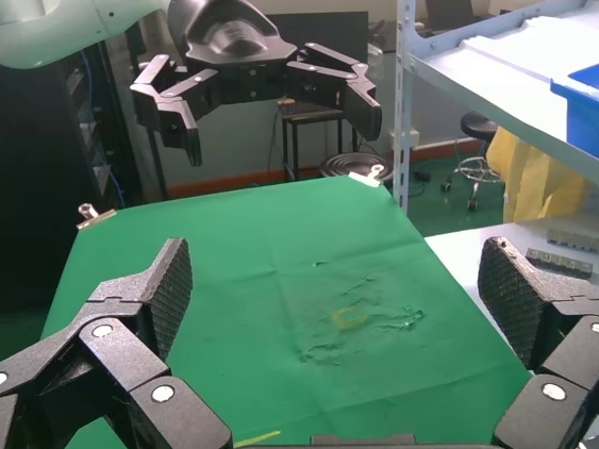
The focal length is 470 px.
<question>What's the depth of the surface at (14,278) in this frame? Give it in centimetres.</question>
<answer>approximately 189.0 centimeters</answer>
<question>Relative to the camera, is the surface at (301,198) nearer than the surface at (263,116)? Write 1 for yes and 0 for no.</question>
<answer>1</answer>
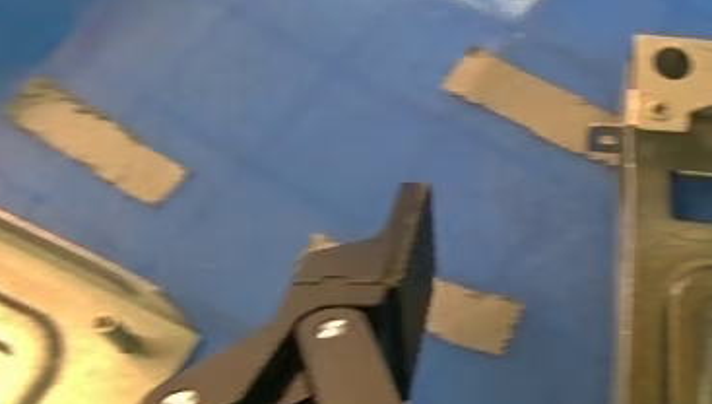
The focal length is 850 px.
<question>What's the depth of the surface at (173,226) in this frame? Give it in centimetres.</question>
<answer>approximately 20.7 centimeters</answer>
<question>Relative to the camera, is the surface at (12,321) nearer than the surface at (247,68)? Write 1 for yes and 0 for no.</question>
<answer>1</answer>
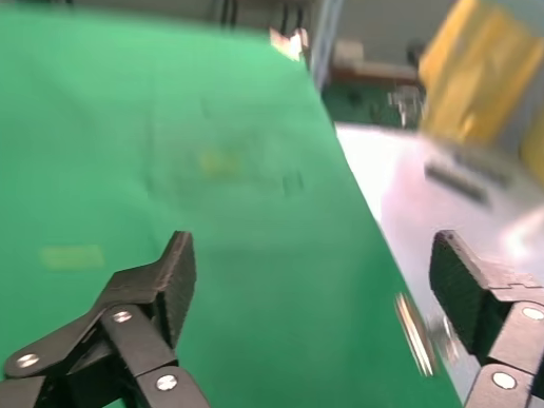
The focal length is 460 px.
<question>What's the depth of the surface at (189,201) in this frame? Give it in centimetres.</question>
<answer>approximately 49.7 centimeters</answer>
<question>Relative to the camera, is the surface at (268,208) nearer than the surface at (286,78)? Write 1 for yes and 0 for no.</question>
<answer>1</answer>
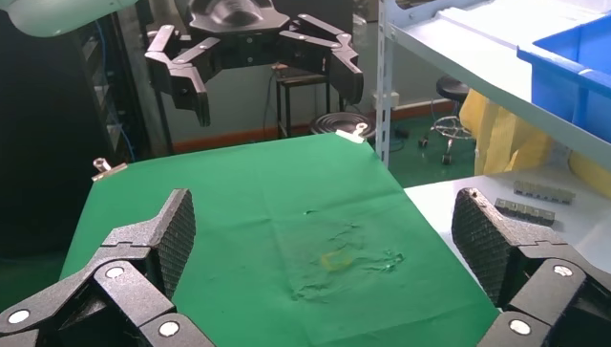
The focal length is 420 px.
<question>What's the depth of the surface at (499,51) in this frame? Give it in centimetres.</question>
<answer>approximately 56.5 centimeters</answer>
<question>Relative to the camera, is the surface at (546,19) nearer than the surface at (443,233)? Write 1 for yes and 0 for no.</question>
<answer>1</answer>
